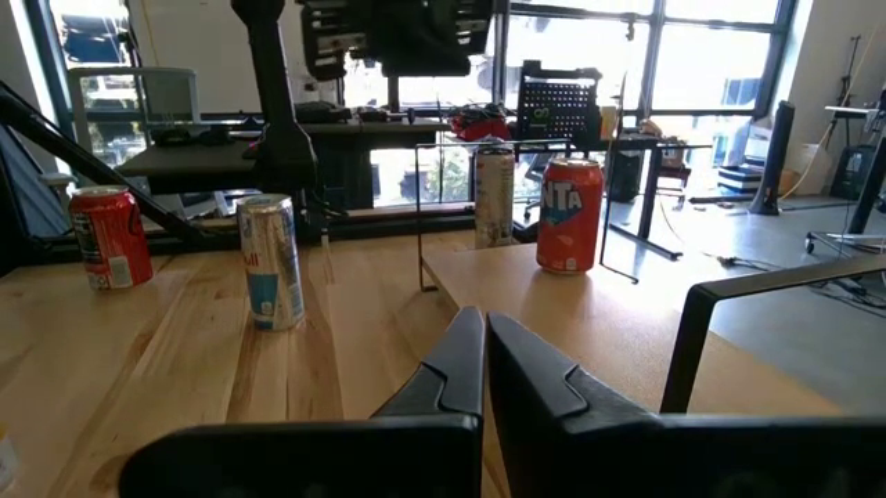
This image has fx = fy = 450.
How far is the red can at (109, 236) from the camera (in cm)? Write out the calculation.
Real span ≈ 11.9 cm
Opposite edges: (98, 187), (122, 287)
Apparent span = √((122 − 98)² + (287 − 187)²) = 103 px
Depth = focal length × real span / apparent span = 450 × 11.9 / 103 = 52.0 cm
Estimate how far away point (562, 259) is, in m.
0.49
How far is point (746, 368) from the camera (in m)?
0.34
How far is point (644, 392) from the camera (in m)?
0.32
